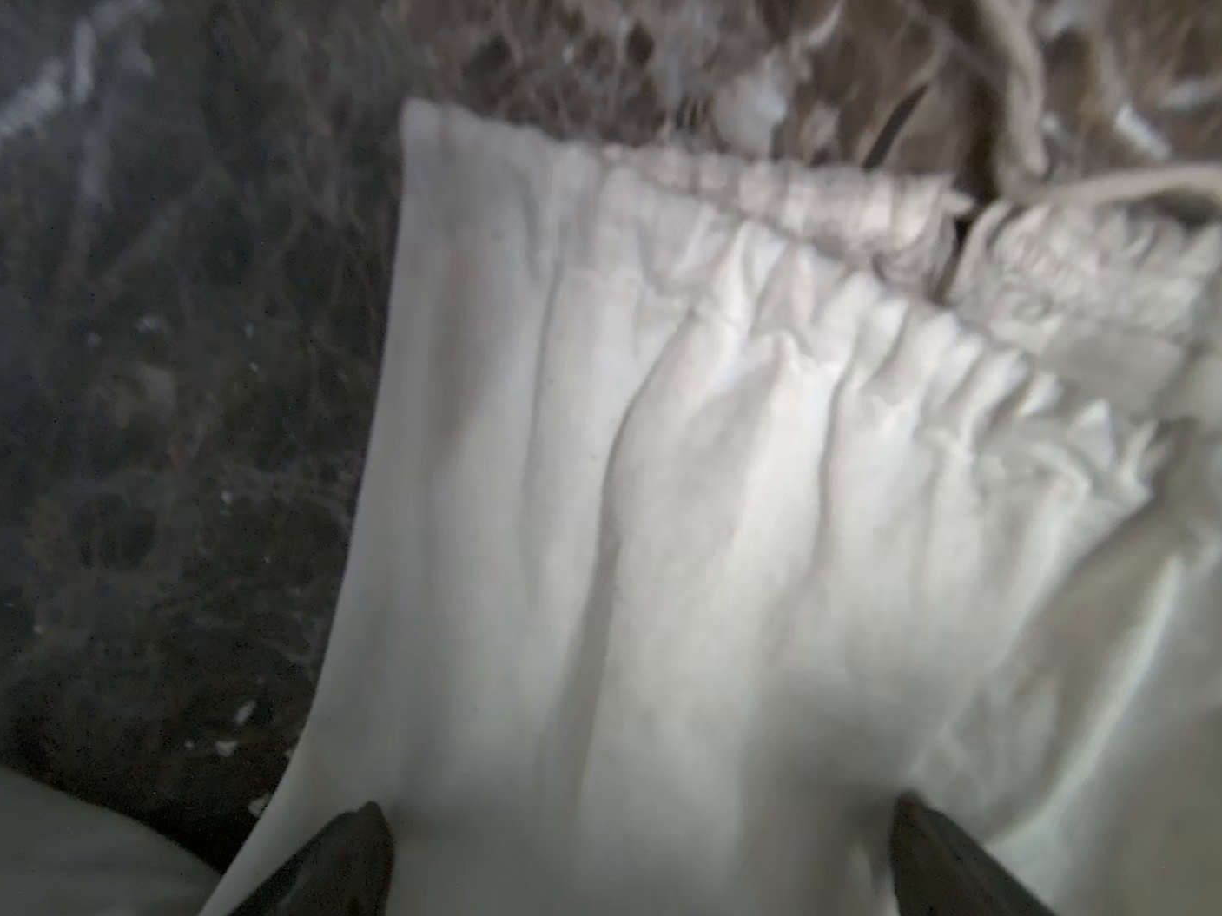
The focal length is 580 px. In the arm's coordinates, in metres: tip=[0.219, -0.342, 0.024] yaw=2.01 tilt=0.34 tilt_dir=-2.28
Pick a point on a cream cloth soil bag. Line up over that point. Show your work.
Cream cloth soil bag: at (769, 562)
Going straight down, the gripper lands at: (637, 831)
Gap right in the picture ≈ 0.021 m
Gap up in the picture ≈ 0.042 m
Picture right, in the arm's axes = (cos(yaw), sin(yaw)) = (cos(2.01), sin(2.01)) = (-0.425, 0.905)
Picture up, in the arm's axes = (-sin(yaw), cos(yaw)) = (-0.905, -0.425)
Move = gap right × picture right + gap up × picture up = 0.021 × (-0.425, 0.905) + 0.042 × (-0.905, -0.425) = (-0.047, 0.001) m
New position = tip + move = (0.219, -0.342) + (-0.047, 0.001) = (0.172, -0.341) m
Distance to move = √((-0.047)² + 0.001²) = 0.047 m
Already lined up (within 0.02 m)? 0.047 ≥ 0.02, so no
